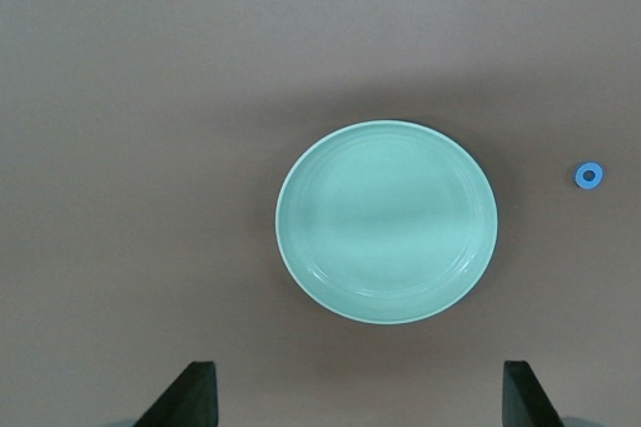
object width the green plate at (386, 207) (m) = 0.20
